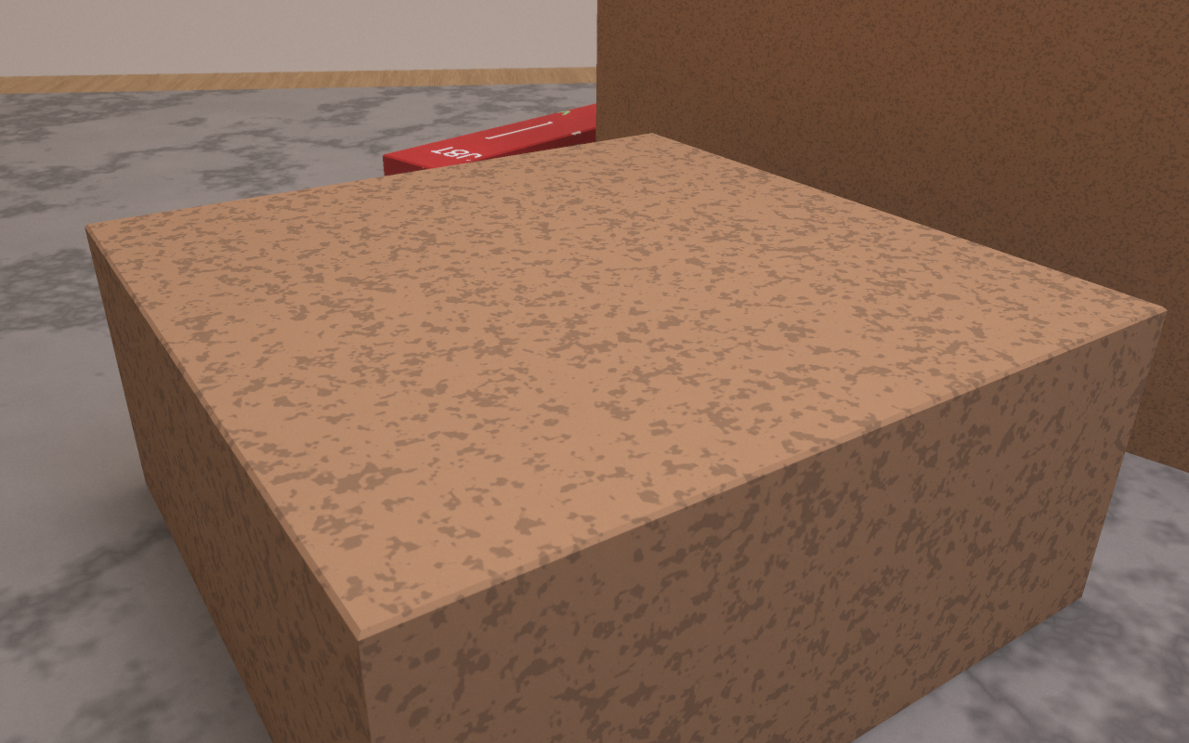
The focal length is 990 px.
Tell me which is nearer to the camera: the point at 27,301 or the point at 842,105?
the point at 842,105

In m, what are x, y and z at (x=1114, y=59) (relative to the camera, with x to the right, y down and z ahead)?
(0.151, -0.091, 0.287)

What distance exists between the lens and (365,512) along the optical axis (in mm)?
148

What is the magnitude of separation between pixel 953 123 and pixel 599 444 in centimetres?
21.8

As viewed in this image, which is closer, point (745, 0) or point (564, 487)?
point (564, 487)

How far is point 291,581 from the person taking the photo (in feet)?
0.496

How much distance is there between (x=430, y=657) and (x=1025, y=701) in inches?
6.20

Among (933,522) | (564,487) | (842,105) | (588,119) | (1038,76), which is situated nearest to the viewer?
(564,487)

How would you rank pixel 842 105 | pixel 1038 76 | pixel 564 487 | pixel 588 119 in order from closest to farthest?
pixel 564 487 < pixel 1038 76 < pixel 842 105 < pixel 588 119

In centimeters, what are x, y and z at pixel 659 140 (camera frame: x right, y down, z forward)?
(2.3, -8.2, 34.9)

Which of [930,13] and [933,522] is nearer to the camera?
[933,522]

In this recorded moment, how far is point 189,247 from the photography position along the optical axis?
249mm

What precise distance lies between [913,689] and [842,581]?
0.178 ft

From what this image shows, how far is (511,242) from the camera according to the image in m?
0.254

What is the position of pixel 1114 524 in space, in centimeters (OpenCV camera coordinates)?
(15.2, 4.5, 28.8)

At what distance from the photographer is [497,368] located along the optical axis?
19.1 centimetres

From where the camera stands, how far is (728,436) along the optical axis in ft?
0.554

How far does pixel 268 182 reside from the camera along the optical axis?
1.928 feet

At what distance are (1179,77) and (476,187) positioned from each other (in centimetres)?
20.3

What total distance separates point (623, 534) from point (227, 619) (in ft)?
0.402

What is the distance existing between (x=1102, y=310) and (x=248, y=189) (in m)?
0.483

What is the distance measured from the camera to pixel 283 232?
0.259 meters

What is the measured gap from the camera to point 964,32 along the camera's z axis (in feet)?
1.024
